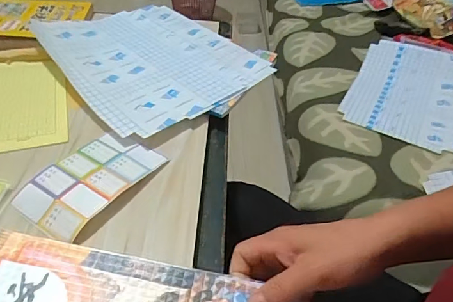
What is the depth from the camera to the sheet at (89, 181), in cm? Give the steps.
Edges: (39, 228), (139, 143)
Actual size across the view ≈ 13.9 cm
Size in the image = √((139 - 39)² + (228 - 143)²) = 131 px
Focal length ≈ 400 px
Depth = focal length × actual size / size in the image = 400 × 13.9 / 131 = 42.4 cm
